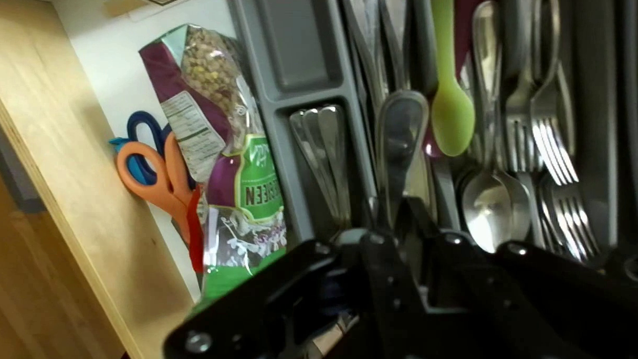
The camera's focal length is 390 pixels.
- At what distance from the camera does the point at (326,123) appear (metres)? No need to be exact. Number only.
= 0.32
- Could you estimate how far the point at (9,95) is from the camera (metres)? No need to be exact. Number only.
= 0.27
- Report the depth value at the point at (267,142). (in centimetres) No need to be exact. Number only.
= 30
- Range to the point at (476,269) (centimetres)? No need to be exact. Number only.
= 10
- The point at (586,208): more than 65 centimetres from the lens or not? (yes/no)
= No
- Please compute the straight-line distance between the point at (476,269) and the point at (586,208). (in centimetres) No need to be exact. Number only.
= 27
